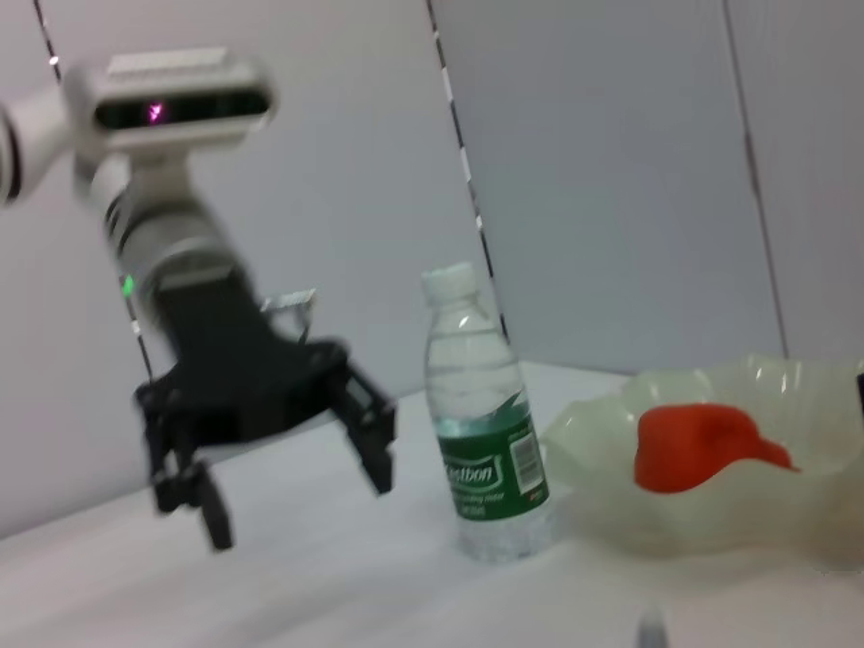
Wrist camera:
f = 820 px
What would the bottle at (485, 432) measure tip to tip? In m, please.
0.18 metres
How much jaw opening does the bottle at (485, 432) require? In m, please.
0.06 metres
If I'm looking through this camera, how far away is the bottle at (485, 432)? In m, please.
0.46 metres
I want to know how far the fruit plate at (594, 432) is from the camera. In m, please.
0.55 metres
